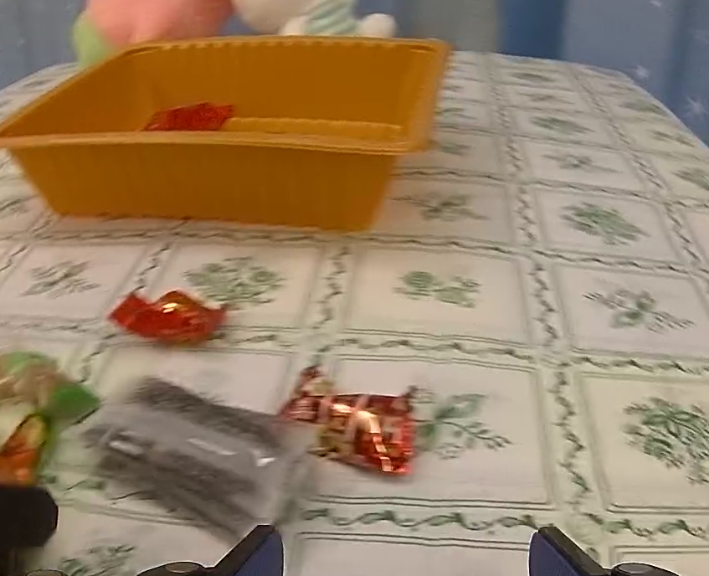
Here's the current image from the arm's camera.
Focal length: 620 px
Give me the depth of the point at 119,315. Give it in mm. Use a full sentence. The camera sees the point at 119,315 at a depth of 252 mm.
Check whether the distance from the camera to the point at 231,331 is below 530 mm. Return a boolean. True
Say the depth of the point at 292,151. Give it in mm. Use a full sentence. Seen from the camera, the point at 292,151 lies at a depth of 301 mm.
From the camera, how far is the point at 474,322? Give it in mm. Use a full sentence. The depth at the point at 474,322 is 272 mm.
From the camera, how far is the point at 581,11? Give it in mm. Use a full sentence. The depth of the point at 581,11 is 737 mm.
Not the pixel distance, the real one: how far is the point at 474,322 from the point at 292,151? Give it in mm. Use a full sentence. Taking depth into account, the point at 474,322 and the point at 292,151 are 120 mm apart.
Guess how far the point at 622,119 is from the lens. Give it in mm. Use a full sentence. Along the camera's viewing axis, the point at 622,119 is 519 mm out.
